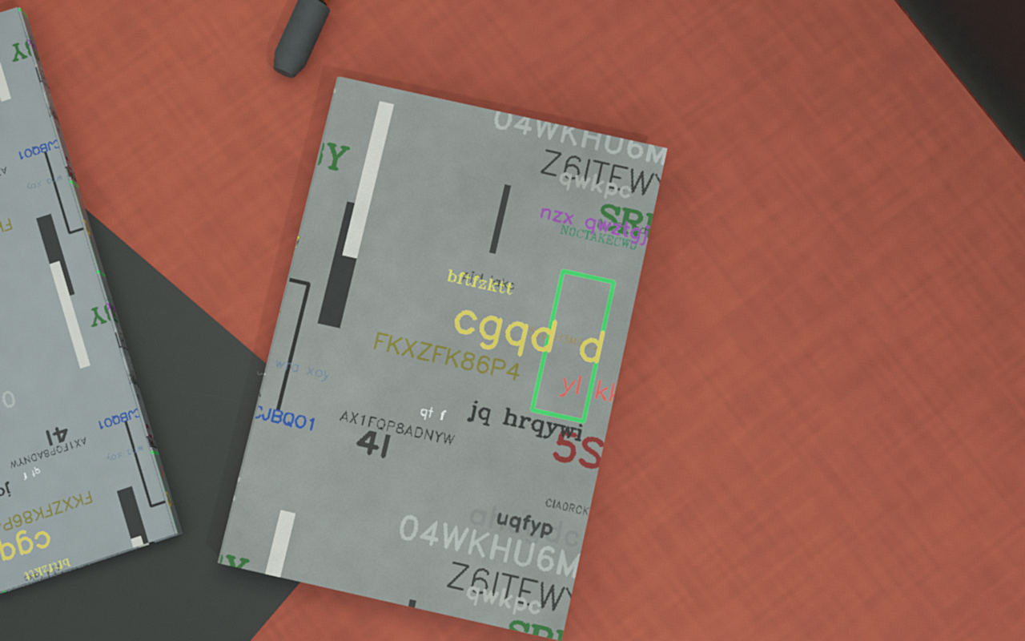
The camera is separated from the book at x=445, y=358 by 674 mm.
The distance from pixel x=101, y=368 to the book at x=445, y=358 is 146 mm.
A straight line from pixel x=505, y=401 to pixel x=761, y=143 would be 163 mm long.
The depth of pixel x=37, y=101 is 695 mm.
